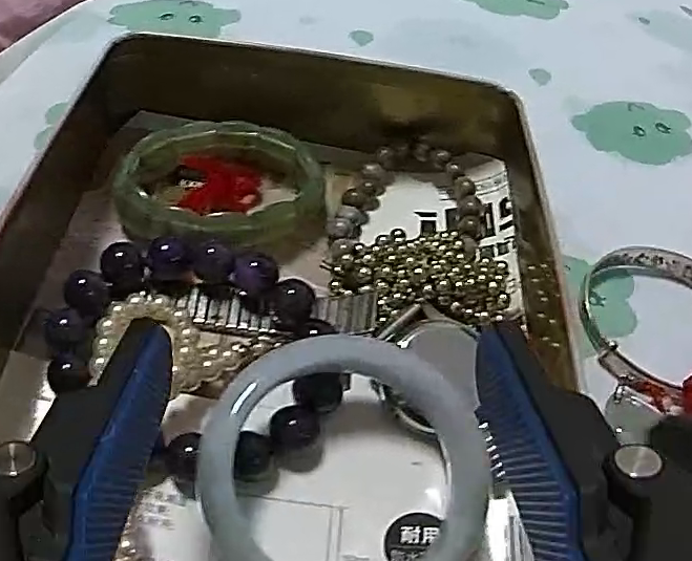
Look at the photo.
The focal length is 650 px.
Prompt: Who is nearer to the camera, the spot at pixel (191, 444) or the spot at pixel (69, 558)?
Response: The spot at pixel (69, 558).

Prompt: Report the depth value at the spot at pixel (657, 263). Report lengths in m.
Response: Approximately 0.226 m.

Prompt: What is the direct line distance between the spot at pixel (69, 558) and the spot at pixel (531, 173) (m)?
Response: Approximately 0.165 m.

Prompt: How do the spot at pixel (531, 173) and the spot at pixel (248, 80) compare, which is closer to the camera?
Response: The spot at pixel (531, 173).

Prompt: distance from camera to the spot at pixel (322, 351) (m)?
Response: Approximately 0.159 m.

